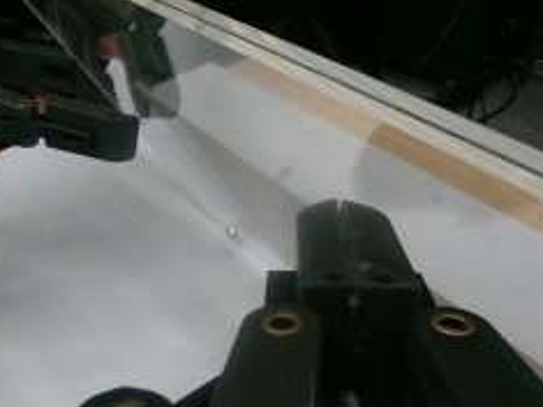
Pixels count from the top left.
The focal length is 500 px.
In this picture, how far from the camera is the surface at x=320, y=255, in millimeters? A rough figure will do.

~89 mm.

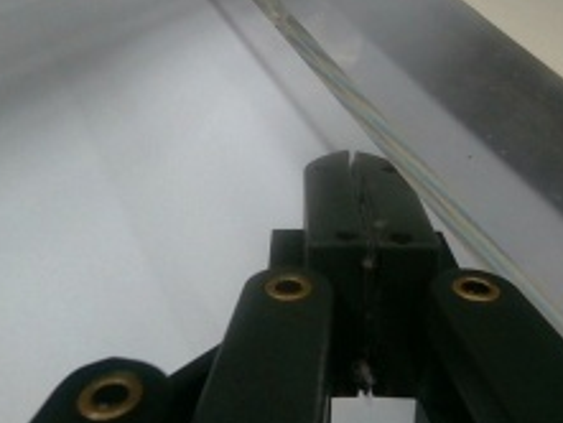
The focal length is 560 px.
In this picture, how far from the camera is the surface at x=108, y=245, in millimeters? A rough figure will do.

~188 mm.

